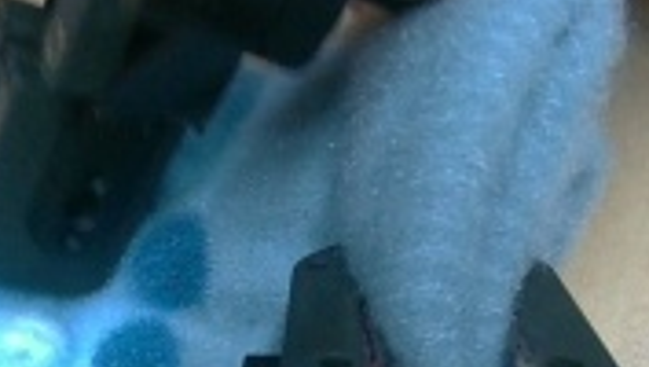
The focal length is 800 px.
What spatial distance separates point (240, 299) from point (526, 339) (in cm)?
3.8

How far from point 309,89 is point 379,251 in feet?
0.091

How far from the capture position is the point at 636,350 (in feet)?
0.382

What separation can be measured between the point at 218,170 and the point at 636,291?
0.067m

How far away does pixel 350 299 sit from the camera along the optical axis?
0.087 metres

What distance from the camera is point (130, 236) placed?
0.341 feet

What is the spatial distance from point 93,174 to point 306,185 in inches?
1.18

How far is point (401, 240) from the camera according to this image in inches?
3.42

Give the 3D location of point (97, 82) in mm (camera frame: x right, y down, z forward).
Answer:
(-27, -12, 96)

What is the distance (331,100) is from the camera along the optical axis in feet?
0.342

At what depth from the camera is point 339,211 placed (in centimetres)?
9.8

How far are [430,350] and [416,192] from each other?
0.057 feet

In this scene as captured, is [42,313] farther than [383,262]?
Yes

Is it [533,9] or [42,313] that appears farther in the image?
[42,313]

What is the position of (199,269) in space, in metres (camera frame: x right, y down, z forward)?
(-0.016, 0.011, 0.101)

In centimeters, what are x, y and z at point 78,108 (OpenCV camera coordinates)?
(-3.1, -0.9, 10.5)

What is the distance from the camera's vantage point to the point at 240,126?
114 mm

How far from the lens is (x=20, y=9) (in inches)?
4.62

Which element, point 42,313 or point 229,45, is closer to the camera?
point 229,45

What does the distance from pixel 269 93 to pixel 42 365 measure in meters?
0.049

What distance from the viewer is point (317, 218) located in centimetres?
10.1
